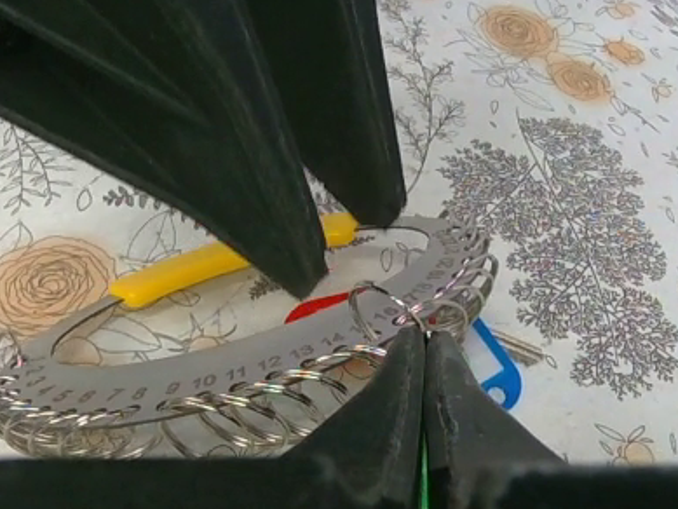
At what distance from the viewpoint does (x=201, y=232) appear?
0.789ft

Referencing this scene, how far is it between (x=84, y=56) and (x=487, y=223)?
168mm

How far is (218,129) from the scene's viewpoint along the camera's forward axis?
4.62 inches

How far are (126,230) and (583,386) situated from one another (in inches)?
6.32

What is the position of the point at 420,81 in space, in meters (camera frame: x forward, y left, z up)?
(0.296, -0.036, 0.076)

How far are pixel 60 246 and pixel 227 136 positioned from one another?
0.136m

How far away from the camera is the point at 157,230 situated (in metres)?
0.239

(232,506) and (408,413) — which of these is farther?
(408,413)

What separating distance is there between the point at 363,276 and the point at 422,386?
0.127 metres

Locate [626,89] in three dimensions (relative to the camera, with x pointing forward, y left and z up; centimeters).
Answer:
(30.8, -13.5, 7.8)

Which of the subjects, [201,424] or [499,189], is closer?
[201,424]

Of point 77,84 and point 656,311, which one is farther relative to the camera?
point 656,311

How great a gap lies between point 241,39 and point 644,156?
228 mm

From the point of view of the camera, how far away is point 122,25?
11.8 cm

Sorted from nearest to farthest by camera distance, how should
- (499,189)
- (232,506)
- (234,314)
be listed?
(232,506) → (234,314) → (499,189)

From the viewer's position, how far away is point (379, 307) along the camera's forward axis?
17.3 cm

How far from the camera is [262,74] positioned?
4.46 inches

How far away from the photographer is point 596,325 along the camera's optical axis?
0.759 feet

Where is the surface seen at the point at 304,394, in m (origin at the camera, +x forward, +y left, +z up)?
(0.163, 0.008, -0.033)

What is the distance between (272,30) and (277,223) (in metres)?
0.043

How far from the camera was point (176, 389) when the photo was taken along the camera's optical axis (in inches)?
6.38

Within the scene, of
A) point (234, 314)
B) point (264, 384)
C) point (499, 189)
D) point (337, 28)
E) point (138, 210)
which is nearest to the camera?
point (337, 28)

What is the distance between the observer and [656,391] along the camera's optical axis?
8.58 inches
